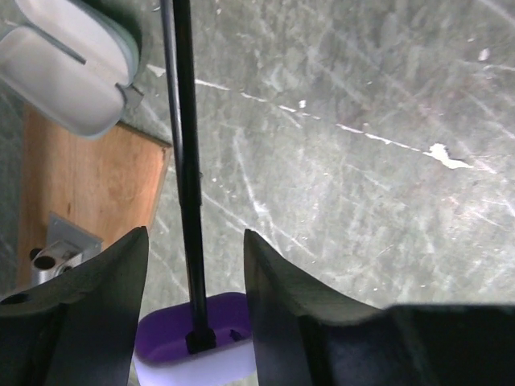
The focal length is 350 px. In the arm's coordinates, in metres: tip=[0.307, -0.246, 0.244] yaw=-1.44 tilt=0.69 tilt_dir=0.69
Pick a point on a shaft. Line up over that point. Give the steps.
Shaft: at (185, 121)
Spot straight below the gripper: (298, 147)
Offset right in the image: about 0.007 m (measured in the arm's xy plane; from this camera angle, the point appears left of the landing spot)
Offset up in the image: about 0.051 m
Image right, in the arm's axes = (cos(yaw), sin(yaw)) = (cos(-1.44), sin(-1.44)) = (0.130, -0.991)
Image up, in the arm's axes = (-sin(yaw), cos(yaw)) = (0.991, 0.130)
Move = offset right * image right + offset up * image up = 0.007 * (0.130, -0.991) + 0.051 * (0.991, 0.130) = (0.051, 0.000) m
Goal = tip + move = (0.307, -0.246) + (0.051, 0.000) = (0.358, -0.246) m
Length of the move = sqrt(0.051^2 + 0.000^2) = 0.051 m
Lined up already (within 0.02 m)? 0.051 >= 0.02, so no
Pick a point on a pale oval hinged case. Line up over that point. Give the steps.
Pale oval hinged case: at (67, 68)
Spot straight below the gripper: (298, 147)
Offset right in the image: about -0.279 m
Offset up in the image: about 0.078 m
Image right, in the arm's axes = (cos(yaw), sin(yaw)) = (cos(-1.44), sin(-1.44)) = (0.130, -0.991)
Image up, in the arm's axes = (-sin(yaw), cos(yaw)) = (0.991, 0.130)
Move = offset right * image right + offset up * image up = -0.279 * (0.130, -0.991) + 0.078 * (0.991, 0.130) = (0.041, 0.287) m
Goal = tip + move = (0.307, -0.246) + (0.041, 0.287) = (0.348, 0.041) m
Length of the move = sqrt(0.041^2 + 0.287^2) = 0.290 m
Lined up already (within 0.02 m)? 0.290 >= 0.02, so no
